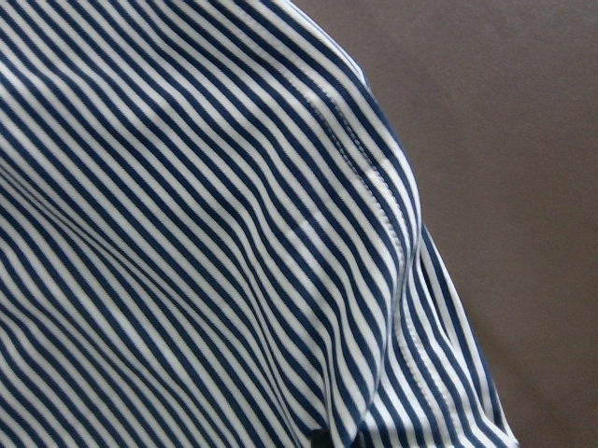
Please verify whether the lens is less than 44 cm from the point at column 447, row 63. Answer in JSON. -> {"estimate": true}
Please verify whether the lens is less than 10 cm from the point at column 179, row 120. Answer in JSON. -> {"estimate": false}
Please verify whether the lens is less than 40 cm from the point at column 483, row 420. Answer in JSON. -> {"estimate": true}
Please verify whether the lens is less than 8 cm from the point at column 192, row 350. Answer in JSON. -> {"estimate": false}
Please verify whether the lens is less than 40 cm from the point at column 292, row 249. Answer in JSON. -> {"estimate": true}
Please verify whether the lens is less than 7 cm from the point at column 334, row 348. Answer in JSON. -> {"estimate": false}
